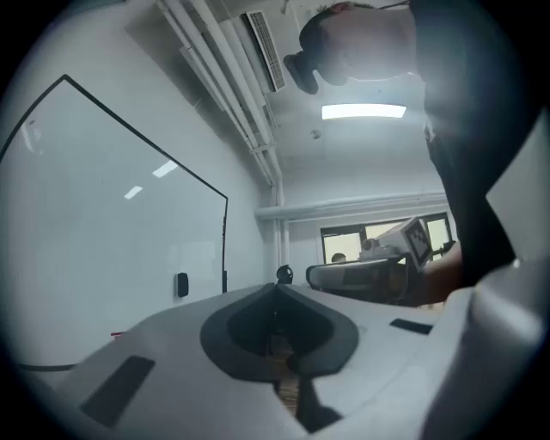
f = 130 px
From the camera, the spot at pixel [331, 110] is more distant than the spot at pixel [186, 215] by sixty centimetres.
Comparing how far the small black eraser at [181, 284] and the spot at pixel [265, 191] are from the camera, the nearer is the small black eraser at [181, 284].
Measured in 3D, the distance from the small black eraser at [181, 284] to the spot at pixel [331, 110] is two hundred seventeen centimetres.
